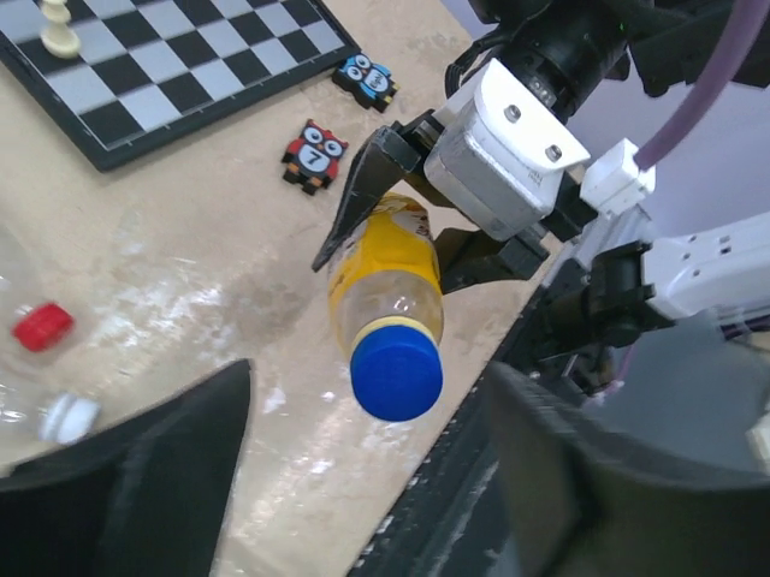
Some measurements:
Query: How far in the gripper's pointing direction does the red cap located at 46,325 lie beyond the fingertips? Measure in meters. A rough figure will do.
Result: Estimated 0.10 meters.
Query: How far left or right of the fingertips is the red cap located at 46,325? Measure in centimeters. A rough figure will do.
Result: Looks like 21 centimeters left.
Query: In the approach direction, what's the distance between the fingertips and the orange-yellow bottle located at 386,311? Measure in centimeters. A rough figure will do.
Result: Something like 3 centimeters.
